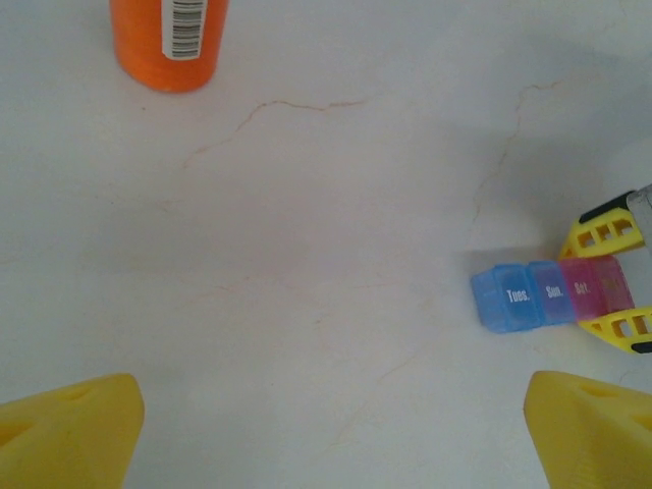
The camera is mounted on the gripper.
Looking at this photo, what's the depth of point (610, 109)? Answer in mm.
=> 391
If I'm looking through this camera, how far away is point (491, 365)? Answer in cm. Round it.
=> 24
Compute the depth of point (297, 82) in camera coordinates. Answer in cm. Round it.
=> 25
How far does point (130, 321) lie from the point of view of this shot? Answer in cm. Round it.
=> 17
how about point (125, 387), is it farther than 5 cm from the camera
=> yes
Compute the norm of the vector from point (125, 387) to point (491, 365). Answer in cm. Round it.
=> 21
